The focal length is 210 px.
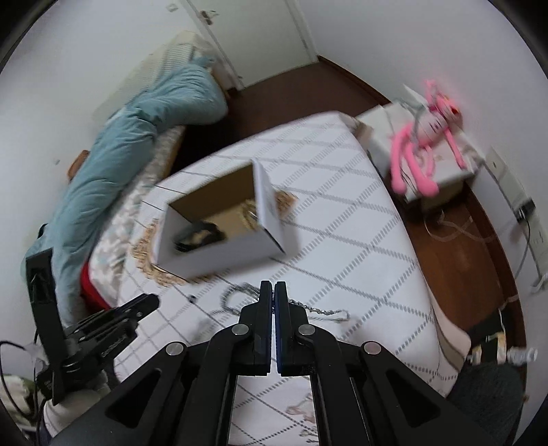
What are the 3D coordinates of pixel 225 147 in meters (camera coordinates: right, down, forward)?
(-0.323, -0.587, 1.345)

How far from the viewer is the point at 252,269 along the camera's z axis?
0.956 ft

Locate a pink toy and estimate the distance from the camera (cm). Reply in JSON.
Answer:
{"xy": [421, 144], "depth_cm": 53.4}

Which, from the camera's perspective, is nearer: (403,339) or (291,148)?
(403,339)

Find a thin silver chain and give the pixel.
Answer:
(322,310)

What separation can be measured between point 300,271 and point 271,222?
72 millimetres

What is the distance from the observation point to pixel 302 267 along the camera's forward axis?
0.869ft

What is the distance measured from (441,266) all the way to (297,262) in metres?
0.595

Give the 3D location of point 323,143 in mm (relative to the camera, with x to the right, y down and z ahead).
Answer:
(94, -166, 359)

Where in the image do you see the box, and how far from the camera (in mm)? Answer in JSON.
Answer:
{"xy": [219, 247], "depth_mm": 248}

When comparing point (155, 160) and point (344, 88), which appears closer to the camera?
point (155, 160)

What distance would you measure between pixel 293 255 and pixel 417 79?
888 mm

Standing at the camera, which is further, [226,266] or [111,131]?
[111,131]

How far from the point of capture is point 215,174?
435 millimetres

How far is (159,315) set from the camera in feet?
1.033

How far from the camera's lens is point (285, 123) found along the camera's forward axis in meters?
1.228

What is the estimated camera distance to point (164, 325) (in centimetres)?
30.2

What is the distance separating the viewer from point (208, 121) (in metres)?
1.092

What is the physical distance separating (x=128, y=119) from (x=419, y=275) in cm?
92.3

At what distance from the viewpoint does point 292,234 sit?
0.294m
